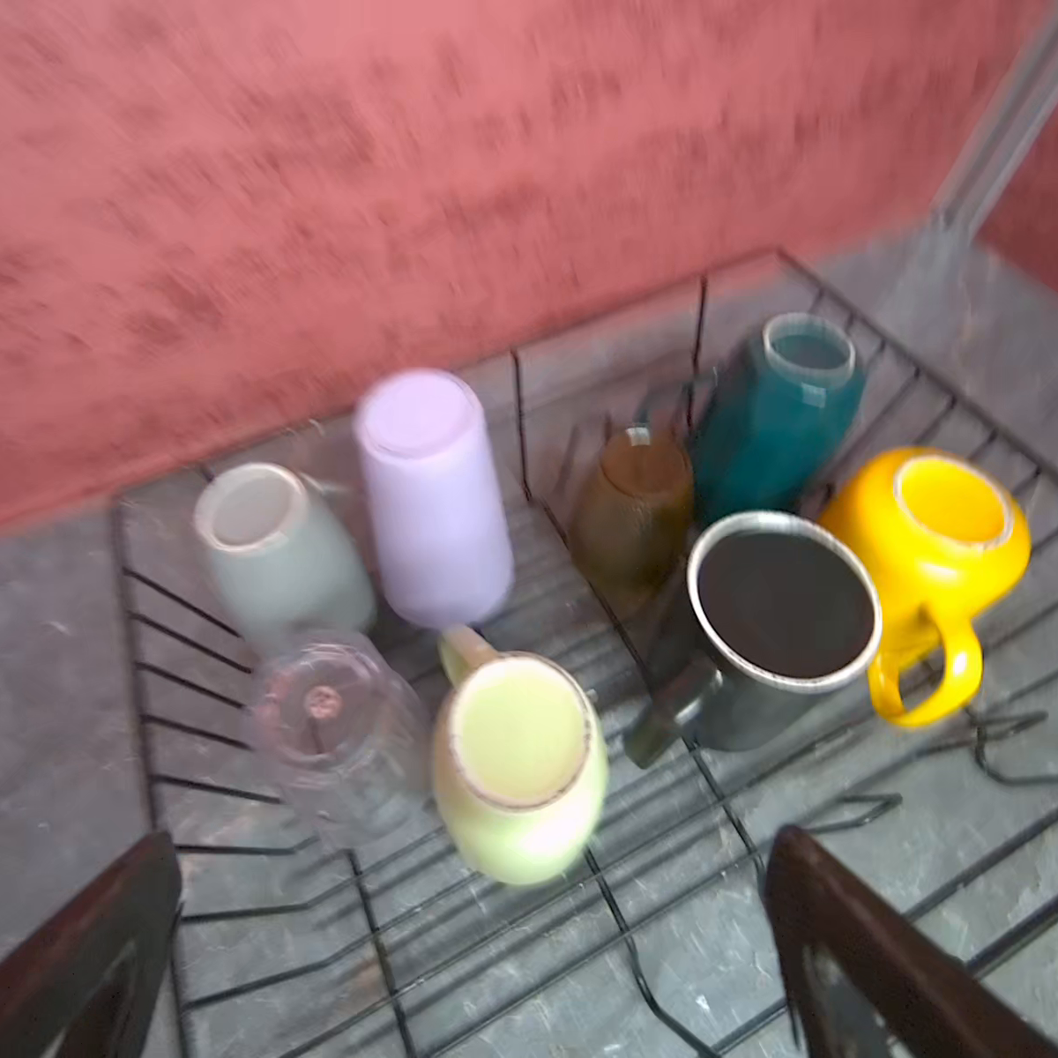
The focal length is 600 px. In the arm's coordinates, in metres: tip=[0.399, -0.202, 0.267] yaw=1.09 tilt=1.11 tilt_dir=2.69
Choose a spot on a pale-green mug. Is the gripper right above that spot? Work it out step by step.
Pale-green mug: pixel (515, 778)
Going straight down, the gripper lands at: (493, 960)
Gap right in the image ≈ 0.011 m
Gap up in the image ≈ 0.046 m
Image right, in the arm's axes = (cos(yaw), sin(yaw)) = (cos(1.09), sin(1.09)) = (0.462, 0.887)
Image up, in the arm's axes = (-sin(yaw), cos(yaw)) = (-0.887, 0.462)
Move = gap right * image right + gap up * image up = 0.011 * (0.462, 0.887) + 0.046 * (-0.887, 0.462) = (-0.036, 0.031) m
New position = tip + move = (0.399, -0.202) + (-0.036, 0.031) = (0.363, -0.171) m
Length of the move = sqrt((-0.036)^2 + 0.031^2) = 0.048 m
Lined up (within 0.02 m)? 0.048 >= 0.02, so no
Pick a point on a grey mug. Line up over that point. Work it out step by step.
Grey mug: pixel (272, 558)
Going straight down, the gripper lands at: (493, 960)
Gap right in the image ≈ -0.100 m
Gap up in the image ≈ 0.146 m
Image right, in the arm's axes = (cos(yaw), sin(yaw)) = (cos(1.09), sin(1.09)) = (0.462, 0.887)
Image up, in the arm's axes = (-sin(yaw), cos(yaw)) = (-0.887, 0.462)
Move = gap right * image right + gap up * image up = -0.100 * (0.462, 0.887) + 0.146 * (-0.887, 0.462) = (-0.176, -0.021) m
New position = tip + move = (0.399, -0.202) + (-0.176, -0.021) = (0.223, -0.223) m
Length of the move = sqrt((-0.176)^2 + (-0.021)^2) = 0.177 m
Already lined up (within 0.02 m)? 0.177 >= 0.02, so no
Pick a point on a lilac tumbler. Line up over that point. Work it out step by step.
Lilac tumbler: pixel (431, 503)
Going straight down, the gripper lands at: (493, 960)
Gap right in the image ≈ -0.022 m
Gap up in the image ≈ 0.164 m
Image right, in the arm's axes = (cos(yaw), sin(yaw)) = (cos(1.09), sin(1.09)) = (0.462, 0.887)
Image up, in the arm's axes = (-sin(yaw), cos(yaw)) = (-0.887, 0.462)
Move = gap right * image right + gap up * image up = -0.022 * (0.462, 0.887) + 0.164 * (-0.887, 0.462) = (-0.156, 0.056) m
New position = tip + move = (0.399, -0.202) + (-0.156, 0.056) = (0.243, -0.146) m
Length of the move = sqrt((-0.156)^2 + 0.056^2) = 0.166 m
Already lined up (within 0.02 m)? 0.166 >= 0.02, so no
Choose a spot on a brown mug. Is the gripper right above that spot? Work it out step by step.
Brown mug: pixel (634, 503)
Going straight down, the gripper lands at: (493, 960)
Gap right in the image ≈ 0.082 m
Gap up in the image ≈ 0.183 m
Image right, in the arm's axes = (cos(yaw), sin(yaw)) = (cos(1.09), sin(1.09)) = (0.462, 0.887)
Image up, in the arm's axes = (-sin(yaw), cos(yaw)) = (-0.887, 0.462)
Move = gap right * image right + gap up * image up = 0.082 * (0.462, 0.887) + 0.183 * (-0.887, 0.462) = (-0.124, 0.157) m
New position = tip + move = (0.399, -0.202) + (-0.124, 0.157) = (0.275, -0.045) m
Length of the move = sqrt((-0.124)^2 + 0.157^2) = 0.200 m
Lined up (within 0.02 m)? 0.200 >= 0.02, so no
